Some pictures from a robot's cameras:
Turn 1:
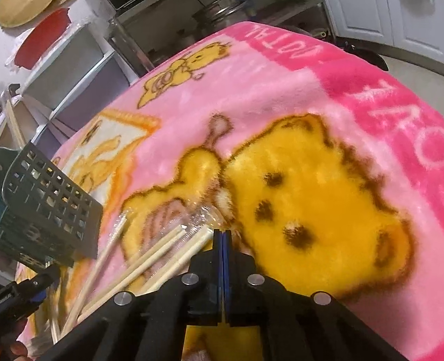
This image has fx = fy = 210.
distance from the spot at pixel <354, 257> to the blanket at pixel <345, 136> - 0.083 metres.
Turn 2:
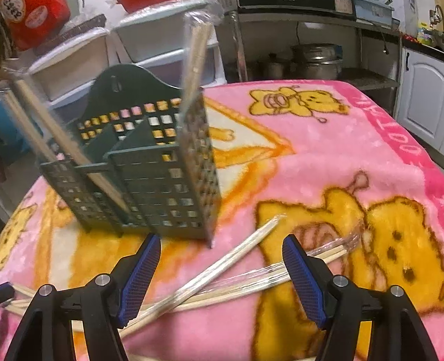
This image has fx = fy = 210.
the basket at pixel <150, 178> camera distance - 0.148 metres.
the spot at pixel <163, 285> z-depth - 0.166 metres.
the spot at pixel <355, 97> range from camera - 0.404 metres.
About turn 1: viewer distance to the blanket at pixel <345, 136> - 0.129 metres.
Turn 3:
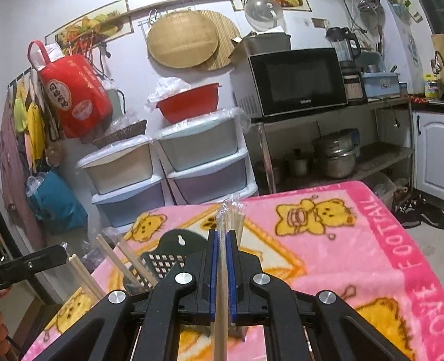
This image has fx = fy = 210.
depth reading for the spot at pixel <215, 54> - 1.001 metres.
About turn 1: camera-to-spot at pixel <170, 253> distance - 0.141 metres.
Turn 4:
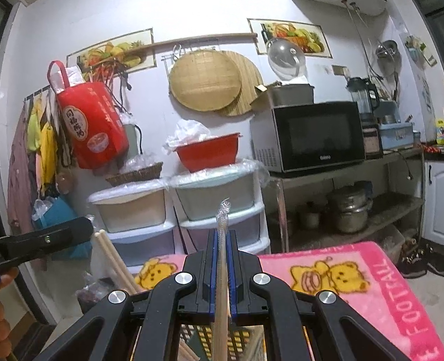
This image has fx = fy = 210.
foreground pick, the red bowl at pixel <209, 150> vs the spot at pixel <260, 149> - The red bowl at pixel <209, 150>.
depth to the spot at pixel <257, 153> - 1.055 metres.
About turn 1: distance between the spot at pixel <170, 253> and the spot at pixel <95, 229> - 0.116 metres.
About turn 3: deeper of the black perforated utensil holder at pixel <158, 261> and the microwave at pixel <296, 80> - The microwave.
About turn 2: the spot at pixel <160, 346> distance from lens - 0.122 metres.
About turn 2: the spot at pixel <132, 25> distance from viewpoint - 0.491 metres.
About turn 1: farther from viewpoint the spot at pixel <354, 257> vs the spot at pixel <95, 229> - The spot at pixel <95, 229>.
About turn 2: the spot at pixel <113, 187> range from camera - 0.173 metres.
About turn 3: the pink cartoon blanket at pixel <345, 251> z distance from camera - 0.354 metres.
